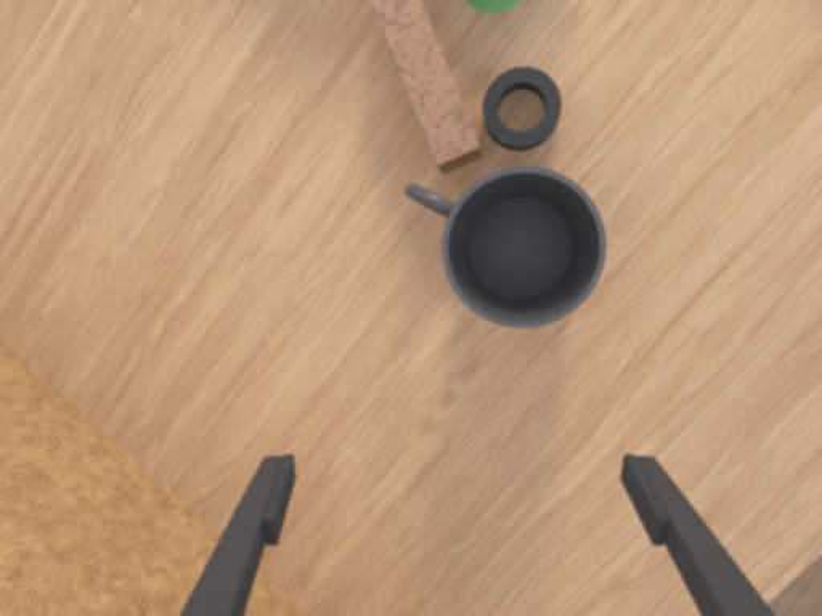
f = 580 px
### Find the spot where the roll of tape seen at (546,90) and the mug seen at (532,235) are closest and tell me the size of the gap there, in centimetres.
3

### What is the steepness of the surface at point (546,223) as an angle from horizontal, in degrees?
0

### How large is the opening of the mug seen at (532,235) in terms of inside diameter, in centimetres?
8

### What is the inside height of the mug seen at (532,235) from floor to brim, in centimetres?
10

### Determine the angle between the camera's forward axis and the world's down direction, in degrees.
11

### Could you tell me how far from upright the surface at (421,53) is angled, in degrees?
90

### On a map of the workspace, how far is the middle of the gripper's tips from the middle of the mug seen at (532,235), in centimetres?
5

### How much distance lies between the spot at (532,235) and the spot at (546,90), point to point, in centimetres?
10

